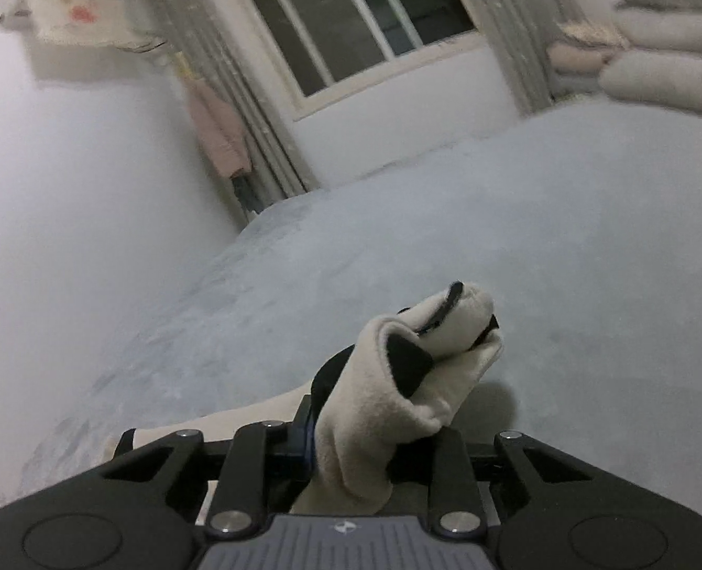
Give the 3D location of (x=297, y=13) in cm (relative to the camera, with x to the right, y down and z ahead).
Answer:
(-36.2, -195.0, 226.7)

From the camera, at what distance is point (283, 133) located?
2417 mm

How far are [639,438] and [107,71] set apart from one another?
2.61m

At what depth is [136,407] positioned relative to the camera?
1.424 feet

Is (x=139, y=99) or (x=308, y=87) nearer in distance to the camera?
(x=139, y=99)

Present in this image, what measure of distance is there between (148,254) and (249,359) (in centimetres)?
159.5

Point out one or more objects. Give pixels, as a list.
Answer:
- garment (409, 370)

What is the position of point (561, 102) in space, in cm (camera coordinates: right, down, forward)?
(126.8, -112.9, 192.3)

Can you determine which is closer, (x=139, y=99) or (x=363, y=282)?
(x=363, y=282)

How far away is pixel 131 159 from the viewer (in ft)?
5.87

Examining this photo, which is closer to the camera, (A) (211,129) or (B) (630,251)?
(B) (630,251)

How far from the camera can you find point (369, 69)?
2.33 m

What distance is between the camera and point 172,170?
2121 millimetres

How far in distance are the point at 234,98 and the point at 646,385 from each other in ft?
8.56

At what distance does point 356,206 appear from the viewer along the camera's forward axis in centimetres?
94.0

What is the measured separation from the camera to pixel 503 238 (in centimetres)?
42.0

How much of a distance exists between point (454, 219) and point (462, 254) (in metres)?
0.14

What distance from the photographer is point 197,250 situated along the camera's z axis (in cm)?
213.5
